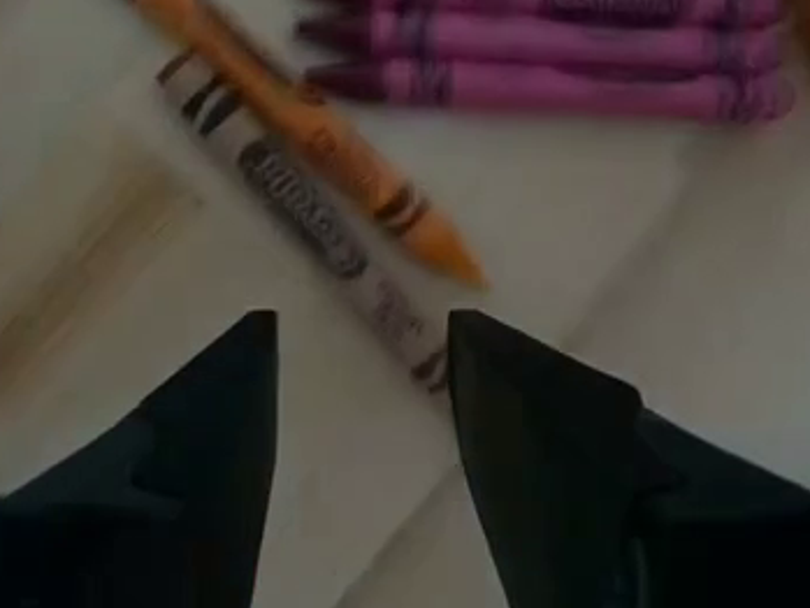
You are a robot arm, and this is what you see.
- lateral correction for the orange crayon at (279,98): left
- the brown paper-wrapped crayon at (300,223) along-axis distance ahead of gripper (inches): 1
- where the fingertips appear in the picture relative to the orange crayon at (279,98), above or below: below
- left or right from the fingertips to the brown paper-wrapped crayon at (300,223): left
